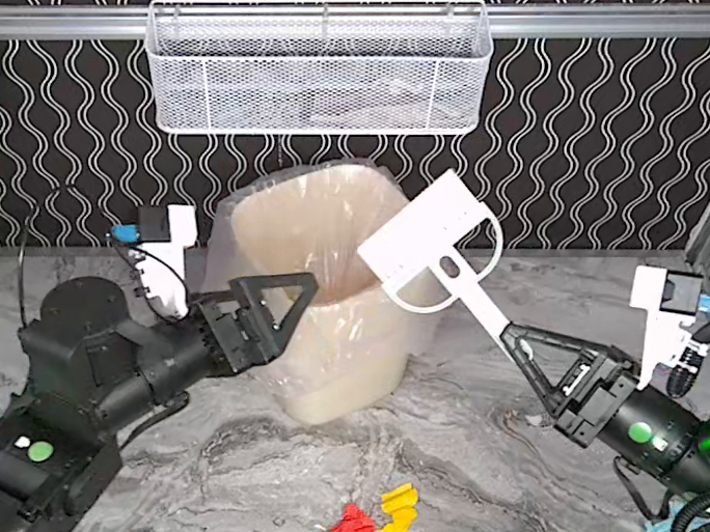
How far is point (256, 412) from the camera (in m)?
1.044
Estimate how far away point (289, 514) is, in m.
0.952
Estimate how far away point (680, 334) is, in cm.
57.6
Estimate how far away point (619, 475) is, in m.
0.602
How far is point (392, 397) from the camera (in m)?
1.062
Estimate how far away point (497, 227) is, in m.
0.629
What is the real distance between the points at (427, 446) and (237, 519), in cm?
26.2
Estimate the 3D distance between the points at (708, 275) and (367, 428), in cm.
65.8
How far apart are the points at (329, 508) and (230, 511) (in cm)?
12.2
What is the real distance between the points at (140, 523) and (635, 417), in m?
0.600
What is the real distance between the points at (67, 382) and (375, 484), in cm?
56.5
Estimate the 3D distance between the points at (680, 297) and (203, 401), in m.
0.648
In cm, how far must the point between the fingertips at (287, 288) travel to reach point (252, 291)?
9.4
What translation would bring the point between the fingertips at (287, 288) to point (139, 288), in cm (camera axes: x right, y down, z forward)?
-11.4, 0.4, -6.7
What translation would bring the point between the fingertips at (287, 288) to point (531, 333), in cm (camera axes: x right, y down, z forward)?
19.6, 3.9, -4.7
